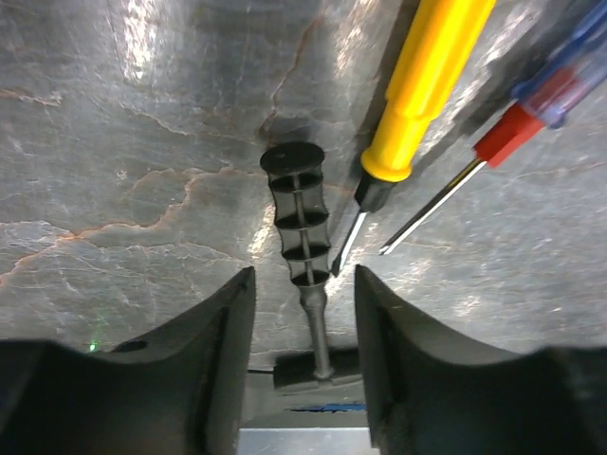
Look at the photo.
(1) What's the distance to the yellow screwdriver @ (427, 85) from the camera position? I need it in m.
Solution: about 0.111 meters
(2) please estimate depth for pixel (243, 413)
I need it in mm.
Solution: about 333 millimeters
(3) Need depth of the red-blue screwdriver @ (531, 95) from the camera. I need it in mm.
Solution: about 124 millimeters
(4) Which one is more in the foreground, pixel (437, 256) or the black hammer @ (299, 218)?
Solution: the black hammer @ (299, 218)
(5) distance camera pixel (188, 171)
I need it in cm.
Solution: about 14.4 centimeters
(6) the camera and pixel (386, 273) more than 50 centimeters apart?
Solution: no
